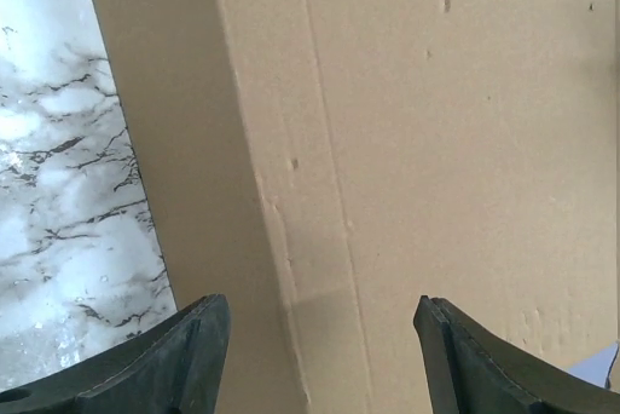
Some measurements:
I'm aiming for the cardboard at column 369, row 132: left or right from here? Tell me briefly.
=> I'm going with right.
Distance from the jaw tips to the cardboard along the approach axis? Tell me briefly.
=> 61 mm or so.
